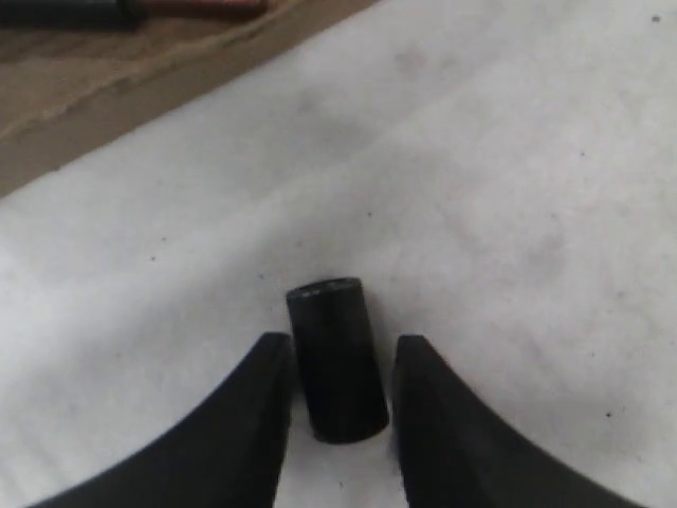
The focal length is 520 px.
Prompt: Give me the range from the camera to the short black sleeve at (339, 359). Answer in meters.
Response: Estimated at 0.106 meters.

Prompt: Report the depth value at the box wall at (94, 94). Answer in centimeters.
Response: Its depth is about 9.7 centimeters.

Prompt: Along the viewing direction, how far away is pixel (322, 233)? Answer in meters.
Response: Around 0.122 meters.

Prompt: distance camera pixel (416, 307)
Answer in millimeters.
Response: Somewhere near 125 millimeters.

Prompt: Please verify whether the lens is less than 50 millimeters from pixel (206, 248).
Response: no

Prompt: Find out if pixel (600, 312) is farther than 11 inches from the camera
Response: no

